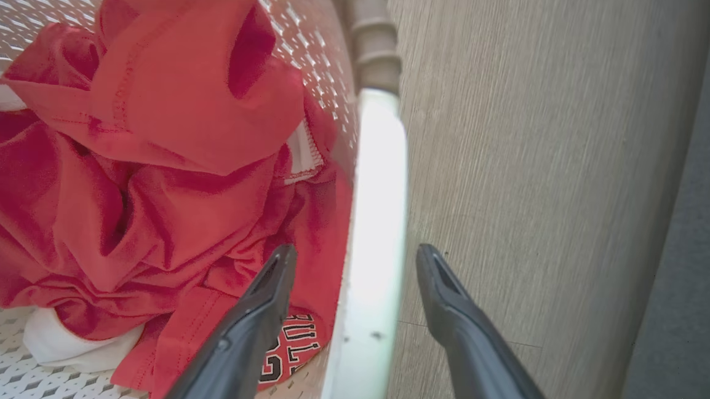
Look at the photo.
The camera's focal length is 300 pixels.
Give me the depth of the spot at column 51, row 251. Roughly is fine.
around 5 in
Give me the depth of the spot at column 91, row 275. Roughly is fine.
around 5 in
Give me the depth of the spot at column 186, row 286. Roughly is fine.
around 6 in
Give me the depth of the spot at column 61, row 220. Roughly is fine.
around 5 in
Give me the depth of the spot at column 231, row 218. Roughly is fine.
around 6 in
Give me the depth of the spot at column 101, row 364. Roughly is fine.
around 6 in
